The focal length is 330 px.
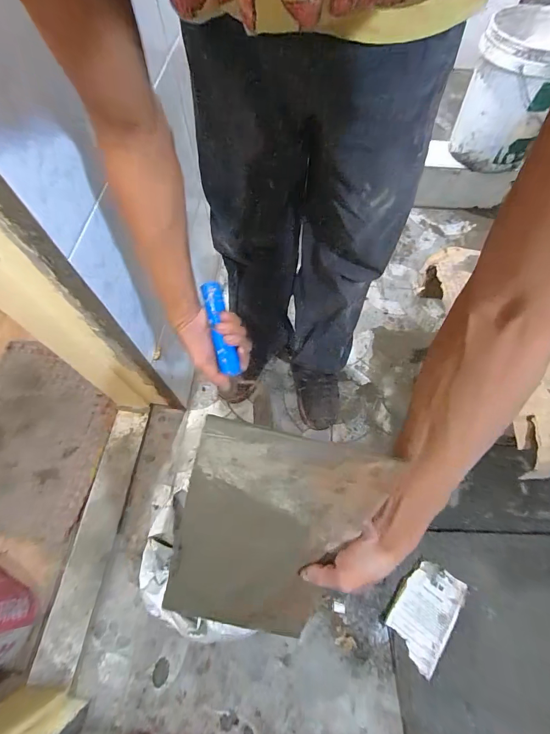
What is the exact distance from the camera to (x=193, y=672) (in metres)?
0.666

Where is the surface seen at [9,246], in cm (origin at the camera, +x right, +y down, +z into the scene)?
(-33.4, -15.1, 41.7)

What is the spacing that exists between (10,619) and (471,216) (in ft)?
5.642

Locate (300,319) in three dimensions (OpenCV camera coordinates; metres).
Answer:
(0.062, -0.116, 0.811)

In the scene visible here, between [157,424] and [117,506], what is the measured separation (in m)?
0.213

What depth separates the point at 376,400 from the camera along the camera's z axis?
94.4 cm

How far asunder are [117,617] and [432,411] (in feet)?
2.628

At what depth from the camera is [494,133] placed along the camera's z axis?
1.024m

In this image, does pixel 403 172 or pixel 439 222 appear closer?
pixel 403 172

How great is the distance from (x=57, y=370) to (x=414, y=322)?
1100 millimetres

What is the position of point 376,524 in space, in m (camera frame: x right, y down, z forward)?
(0.110, 0.171, 0.362)

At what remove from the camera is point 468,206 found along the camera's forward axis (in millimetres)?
1232

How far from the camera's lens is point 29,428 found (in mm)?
905

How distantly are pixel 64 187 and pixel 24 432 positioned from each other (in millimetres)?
760

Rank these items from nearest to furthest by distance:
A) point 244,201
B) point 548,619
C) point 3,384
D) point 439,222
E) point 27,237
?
1. point 27,237
2. point 244,201
3. point 548,619
4. point 3,384
5. point 439,222

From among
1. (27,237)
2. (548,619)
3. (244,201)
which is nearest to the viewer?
(27,237)

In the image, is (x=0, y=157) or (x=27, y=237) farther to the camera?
(x=27, y=237)

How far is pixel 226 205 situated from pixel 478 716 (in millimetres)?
1081

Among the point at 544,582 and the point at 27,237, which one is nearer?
the point at 27,237

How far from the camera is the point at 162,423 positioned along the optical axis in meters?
0.892

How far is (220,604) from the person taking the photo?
463 mm

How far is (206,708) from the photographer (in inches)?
25.37

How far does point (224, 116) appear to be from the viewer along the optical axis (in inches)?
17.97
